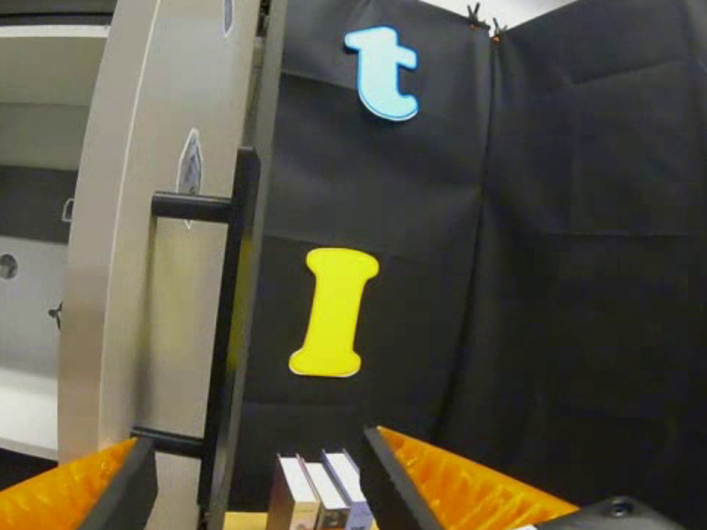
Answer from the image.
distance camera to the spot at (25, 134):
52.3 cm
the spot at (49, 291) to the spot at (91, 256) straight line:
55.0 cm
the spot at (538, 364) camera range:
91.5 cm
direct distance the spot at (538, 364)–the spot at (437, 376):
27.1 cm
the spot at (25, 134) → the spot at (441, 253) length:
89.1 cm
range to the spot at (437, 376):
110.0 cm
